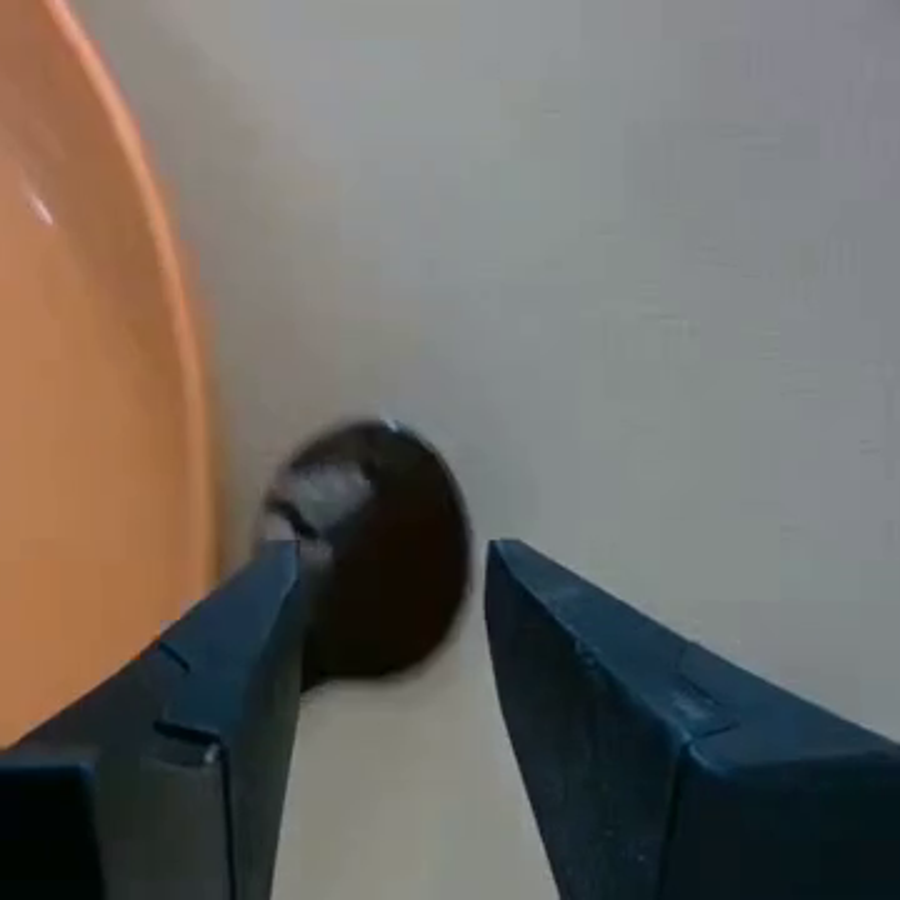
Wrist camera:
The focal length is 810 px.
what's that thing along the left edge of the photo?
it's part of a smooth orange item with a curved rim, like a plate or bowl.
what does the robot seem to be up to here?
probably grasping or releasing a dark rounded object
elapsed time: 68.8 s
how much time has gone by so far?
68.8 seconds
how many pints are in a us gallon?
there are 8 pints in a us gallon.
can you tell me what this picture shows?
a close-up view of two dark gripper fingers around a shiny dark rounded object on a pale surface, with part of an orange dish-like item on the left.
